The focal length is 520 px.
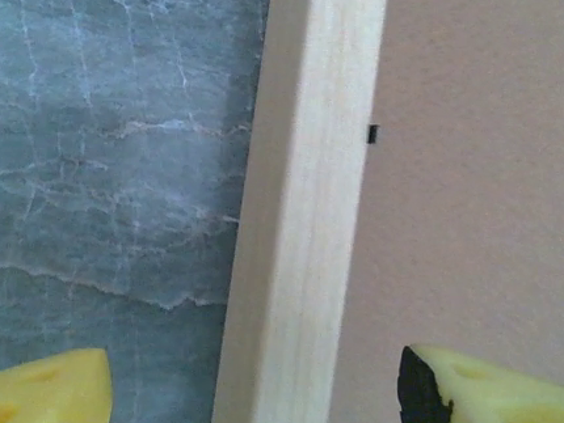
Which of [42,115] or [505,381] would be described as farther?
[42,115]

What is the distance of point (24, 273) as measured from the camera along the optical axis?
11.1 cm

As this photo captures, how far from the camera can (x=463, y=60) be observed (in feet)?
0.502

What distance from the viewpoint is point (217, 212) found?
12.8cm

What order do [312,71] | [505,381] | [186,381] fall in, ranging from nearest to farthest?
[505,381]
[312,71]
[186,381]

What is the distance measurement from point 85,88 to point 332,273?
0.227ft

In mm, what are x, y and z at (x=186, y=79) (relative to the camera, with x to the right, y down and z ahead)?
(-23, -32, 121)

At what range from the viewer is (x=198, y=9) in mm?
120

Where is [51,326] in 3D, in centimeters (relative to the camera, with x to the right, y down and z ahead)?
(-5.2, 2.6, 11.5)

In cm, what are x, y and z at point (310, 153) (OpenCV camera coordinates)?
(0.6, -1.2, 11.1)

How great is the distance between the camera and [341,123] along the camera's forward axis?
0.113 metres

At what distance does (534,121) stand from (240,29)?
101 mm

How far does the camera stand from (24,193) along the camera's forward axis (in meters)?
0.109

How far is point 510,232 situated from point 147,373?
11.8cm

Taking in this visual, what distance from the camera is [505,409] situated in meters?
0.073

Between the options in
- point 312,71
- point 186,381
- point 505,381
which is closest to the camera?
point 505,381

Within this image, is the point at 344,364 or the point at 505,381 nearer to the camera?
the point at 505,381

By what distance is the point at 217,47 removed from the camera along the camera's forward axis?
123 millimetres

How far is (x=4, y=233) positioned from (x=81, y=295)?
0.022 m

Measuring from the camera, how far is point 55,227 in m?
0.113

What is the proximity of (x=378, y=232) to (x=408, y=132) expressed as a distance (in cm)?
3.0

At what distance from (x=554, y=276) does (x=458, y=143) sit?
0.061 meters

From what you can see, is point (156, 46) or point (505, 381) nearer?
point (505, 381)
